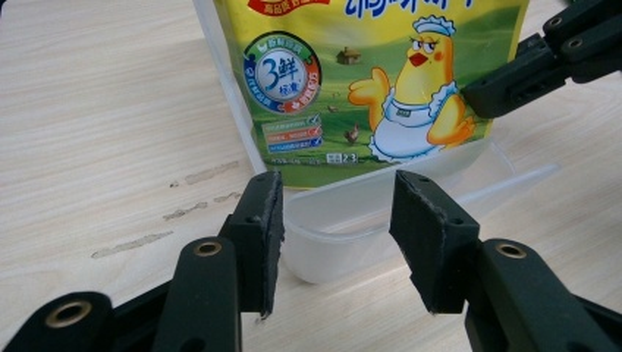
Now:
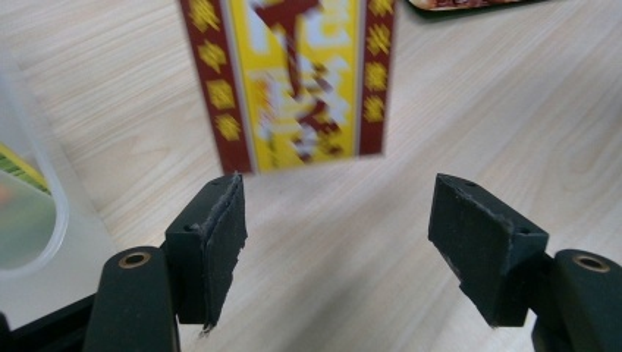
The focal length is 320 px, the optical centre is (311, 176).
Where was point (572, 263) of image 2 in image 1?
on the gripper
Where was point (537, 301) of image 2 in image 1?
on the gripper
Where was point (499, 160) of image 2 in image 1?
out of view
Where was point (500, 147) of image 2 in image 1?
out of view
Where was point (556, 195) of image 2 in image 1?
out of view
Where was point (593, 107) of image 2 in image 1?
out of view
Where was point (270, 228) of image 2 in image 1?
[549, 215]
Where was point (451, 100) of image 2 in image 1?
out of view
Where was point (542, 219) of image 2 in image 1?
out of view
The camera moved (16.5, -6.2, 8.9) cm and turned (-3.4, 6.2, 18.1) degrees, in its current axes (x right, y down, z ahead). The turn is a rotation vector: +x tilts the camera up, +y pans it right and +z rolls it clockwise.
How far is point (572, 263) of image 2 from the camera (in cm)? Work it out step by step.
Same point in image 1: it moves with the camera, so can't triangulate
Estimated depth ≈ 6.3 cm
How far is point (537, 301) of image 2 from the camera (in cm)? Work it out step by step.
Same point in image 1: it moves with the camera, so can't triangulate
Estimated depth ≈ 6.8 cm
